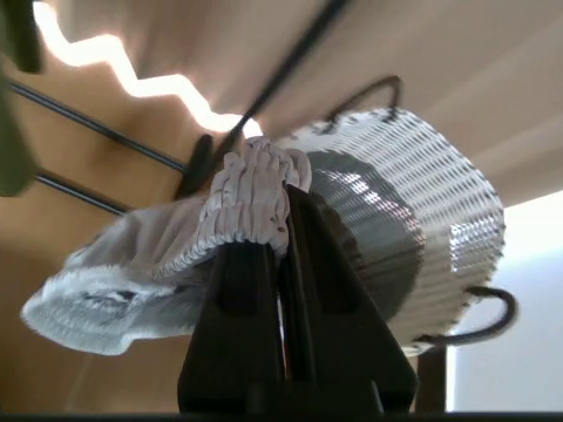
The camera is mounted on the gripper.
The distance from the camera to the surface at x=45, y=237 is 67.8cm.
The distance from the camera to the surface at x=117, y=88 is 82.4cm.
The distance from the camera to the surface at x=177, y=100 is 89.0cm.
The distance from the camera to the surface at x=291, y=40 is 79.7cm.
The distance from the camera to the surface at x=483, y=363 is 89.4cm.
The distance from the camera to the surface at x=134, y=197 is 78.3cm.
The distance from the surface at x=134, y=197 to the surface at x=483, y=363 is 85.4cm.
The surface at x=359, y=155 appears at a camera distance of 72.8cm.
